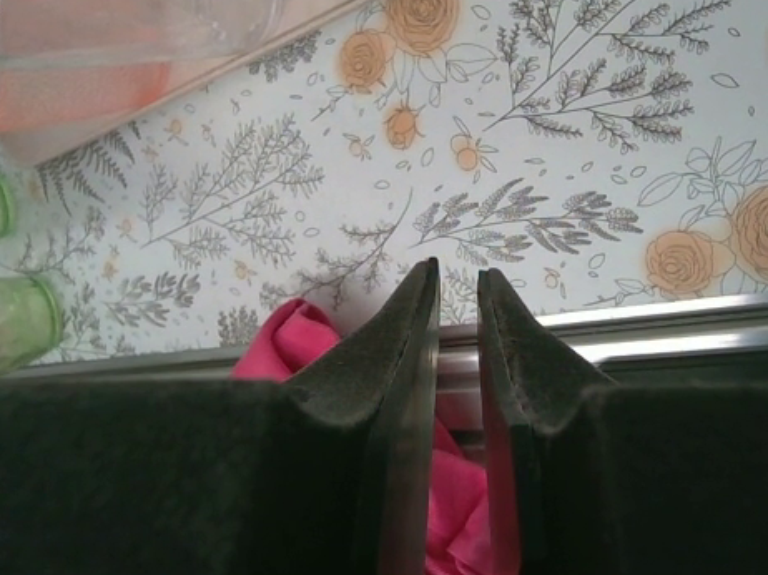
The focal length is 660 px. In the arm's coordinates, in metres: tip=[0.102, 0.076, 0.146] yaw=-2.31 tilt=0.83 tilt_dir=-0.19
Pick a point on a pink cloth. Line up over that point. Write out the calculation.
Pink cloth: at (288, 343)
Spot straight below the gripper: (630, 191)
Gap right in the image ≈ -0.151 m
Gap up in the image ≈ -0.084 m
Image right, in the arm's axes = (cos(yaw), sin(yaw)) = (cos(-2.31), sin(-2.31)) = (-0.674, -0.739)
Image up, in the arm's axes = (-sin(yaw), cos(yaw)) = (0.739, -0.674)
Move = gap right × image right + gap up × image up = -0.151 × (-0.674, -0.739) + (-0.084) × (0.739, -0.674) = (0.040, 0.168) m
Target = tip + move = (0.102, 0.076) + (0.040, 0.168) = (0.142, 0.244) m
Distance to move = √(0.040² + 0.168²) = 0.173 m
Lined up before moving (within 0.02 m)? 0.173 ≥ 0.02, so no
